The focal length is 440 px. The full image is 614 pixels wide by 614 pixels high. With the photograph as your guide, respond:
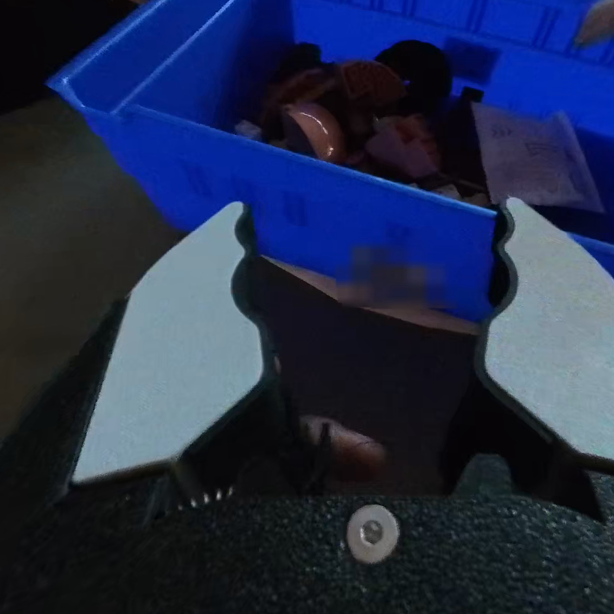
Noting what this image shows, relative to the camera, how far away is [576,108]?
0.266m

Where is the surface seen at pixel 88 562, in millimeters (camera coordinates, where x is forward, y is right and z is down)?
(62, -24, 28)

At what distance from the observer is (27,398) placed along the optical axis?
9.67 inches

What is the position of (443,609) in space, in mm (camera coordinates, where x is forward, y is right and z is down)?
(48, 15, 29)

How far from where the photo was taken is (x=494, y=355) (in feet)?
0.242

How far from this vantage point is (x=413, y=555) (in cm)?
5.2

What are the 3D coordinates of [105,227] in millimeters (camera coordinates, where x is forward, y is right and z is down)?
(281, -117, -53)

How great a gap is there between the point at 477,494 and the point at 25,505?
0.058 m

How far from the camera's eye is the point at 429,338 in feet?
0.775

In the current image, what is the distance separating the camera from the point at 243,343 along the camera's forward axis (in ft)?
0.275

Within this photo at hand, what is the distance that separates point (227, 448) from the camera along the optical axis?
75mm

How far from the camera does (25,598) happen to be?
0.199 ft

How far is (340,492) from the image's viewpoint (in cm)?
21.6
